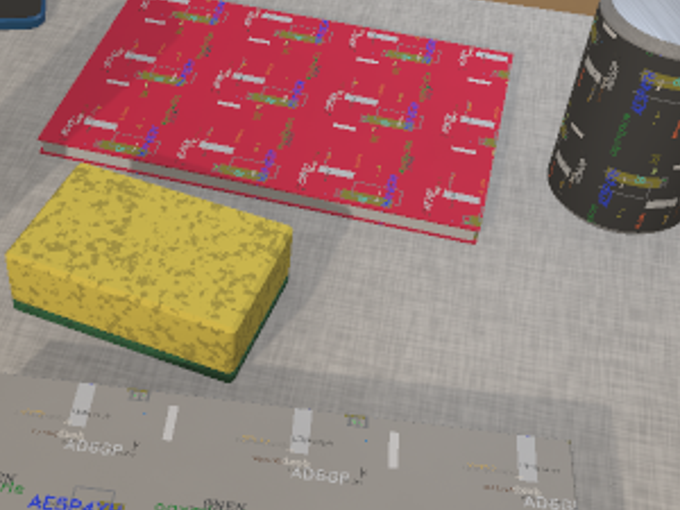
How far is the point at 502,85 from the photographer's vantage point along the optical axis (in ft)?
2.102

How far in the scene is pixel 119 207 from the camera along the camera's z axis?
500mm

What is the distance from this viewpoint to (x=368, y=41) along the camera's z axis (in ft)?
2.166

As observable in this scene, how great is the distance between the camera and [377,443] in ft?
1.415

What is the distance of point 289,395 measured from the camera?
1.568 ft

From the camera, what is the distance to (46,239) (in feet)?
1.578

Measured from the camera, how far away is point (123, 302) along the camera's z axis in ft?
1.525

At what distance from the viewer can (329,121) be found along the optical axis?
60.3 cm
